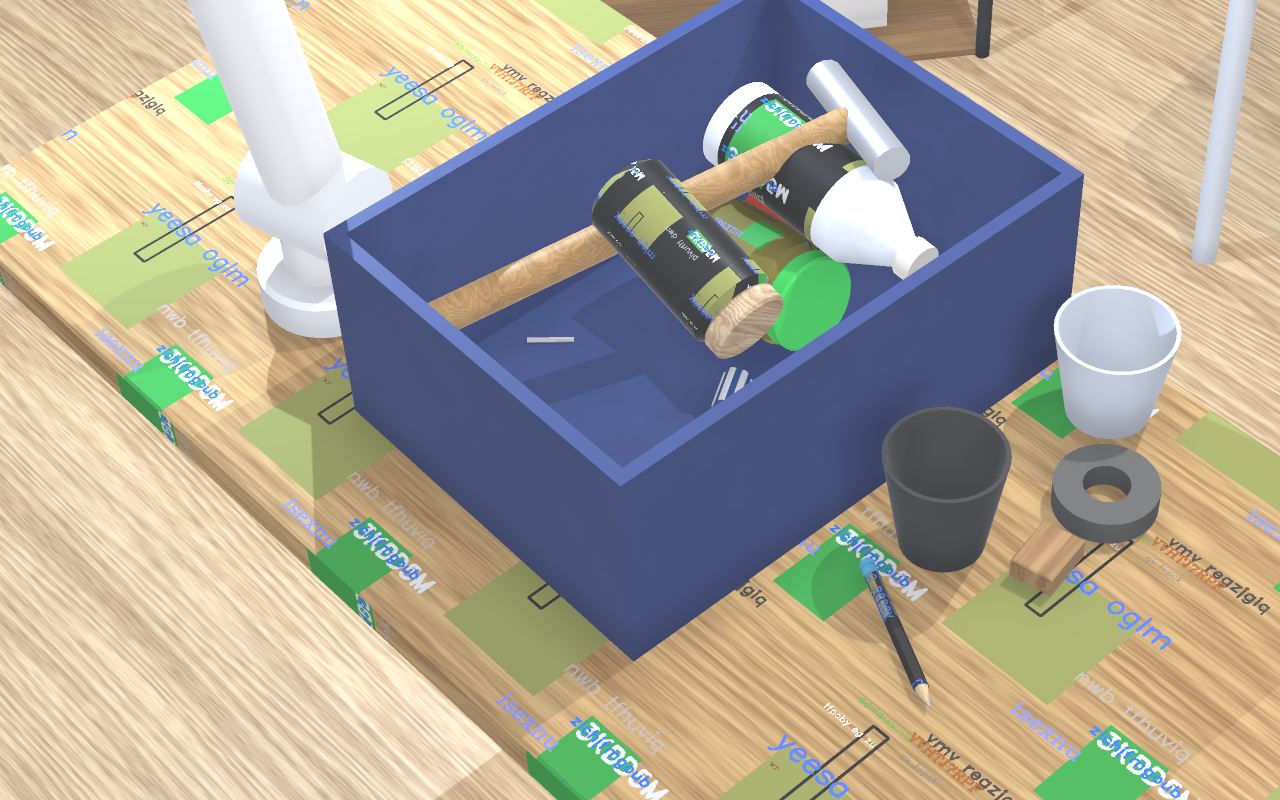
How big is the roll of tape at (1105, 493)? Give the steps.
Real size ≈ 7.0 cm
Endpoints: (1052, 487), (1159, 499)
Apparent size = √((1159 - 1052)² + (499 - 487)²) = 108 px
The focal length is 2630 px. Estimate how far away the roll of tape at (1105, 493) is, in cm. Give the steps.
Depth = focal length × real size / apparent size = 2630 × 7.0 / 108 = 170.5 cm
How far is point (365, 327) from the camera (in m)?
1.748
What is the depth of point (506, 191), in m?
1.807
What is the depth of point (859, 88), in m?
1.863
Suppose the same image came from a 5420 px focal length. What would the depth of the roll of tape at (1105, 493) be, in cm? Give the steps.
Depth = focal length × real size / apparent size = 5420 × 7.0 / 108 = 351.3 cm
